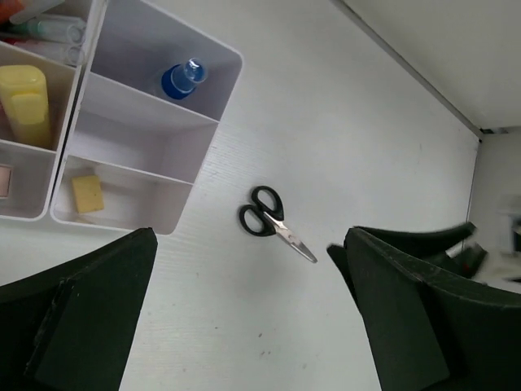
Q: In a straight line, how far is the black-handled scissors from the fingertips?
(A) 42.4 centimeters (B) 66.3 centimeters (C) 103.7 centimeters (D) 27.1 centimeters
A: D
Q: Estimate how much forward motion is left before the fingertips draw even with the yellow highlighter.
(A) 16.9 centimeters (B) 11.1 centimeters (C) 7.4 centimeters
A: C
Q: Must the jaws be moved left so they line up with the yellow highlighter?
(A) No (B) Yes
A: B
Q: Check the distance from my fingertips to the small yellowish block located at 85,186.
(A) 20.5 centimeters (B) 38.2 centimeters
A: A
